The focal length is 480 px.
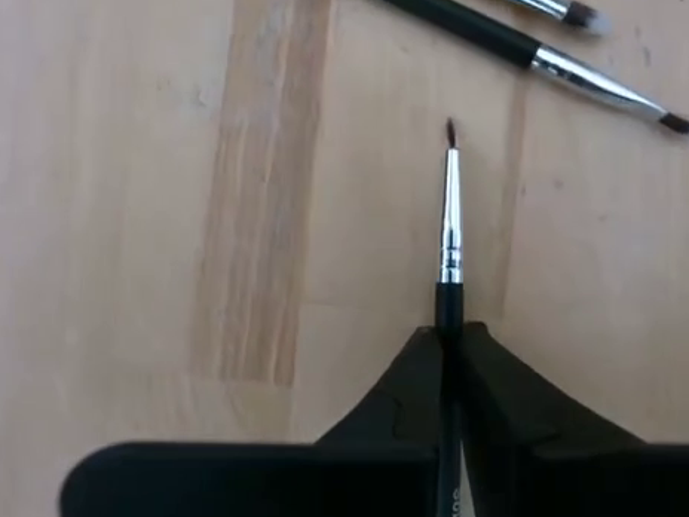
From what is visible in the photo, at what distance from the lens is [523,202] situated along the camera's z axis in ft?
0.305

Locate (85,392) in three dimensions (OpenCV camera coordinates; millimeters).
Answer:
(-55, 29, 107)

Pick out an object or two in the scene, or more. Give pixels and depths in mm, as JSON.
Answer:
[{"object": "silver ferrule", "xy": [452, 247], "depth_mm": 95}, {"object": "dark handle", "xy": [447, 309], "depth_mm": 95}]

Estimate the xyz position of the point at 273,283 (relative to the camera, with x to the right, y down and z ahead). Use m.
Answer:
(-0.014, 0.005, 0.101)

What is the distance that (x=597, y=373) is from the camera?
3.64 inches

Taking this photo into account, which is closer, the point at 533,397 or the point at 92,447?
the point at 533,397

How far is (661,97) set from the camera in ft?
0.289

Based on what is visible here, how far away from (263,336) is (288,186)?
31 mm

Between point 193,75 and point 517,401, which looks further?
point 193,75

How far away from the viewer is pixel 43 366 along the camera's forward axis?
4.26 inches

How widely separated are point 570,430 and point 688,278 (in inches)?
2.13

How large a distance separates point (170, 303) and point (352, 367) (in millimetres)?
40

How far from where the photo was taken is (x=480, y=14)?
0.092 metres

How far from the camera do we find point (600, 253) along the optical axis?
3.59 inches

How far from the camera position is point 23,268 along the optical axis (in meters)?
0.108

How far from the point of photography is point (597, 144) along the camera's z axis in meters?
0.090

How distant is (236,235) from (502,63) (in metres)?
0.064
